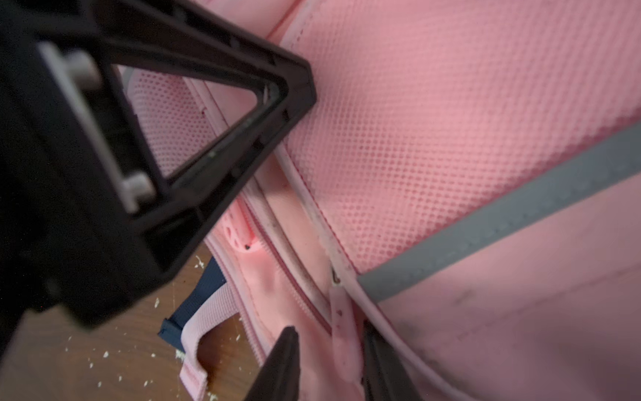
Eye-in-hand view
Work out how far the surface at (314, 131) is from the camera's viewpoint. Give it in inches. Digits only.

3.7

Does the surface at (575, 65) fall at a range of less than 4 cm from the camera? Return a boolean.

false

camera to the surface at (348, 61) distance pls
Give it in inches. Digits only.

3.6

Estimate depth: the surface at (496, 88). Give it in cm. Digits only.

6.8

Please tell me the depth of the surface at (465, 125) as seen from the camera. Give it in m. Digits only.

0.073

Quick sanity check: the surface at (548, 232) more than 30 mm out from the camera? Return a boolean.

true

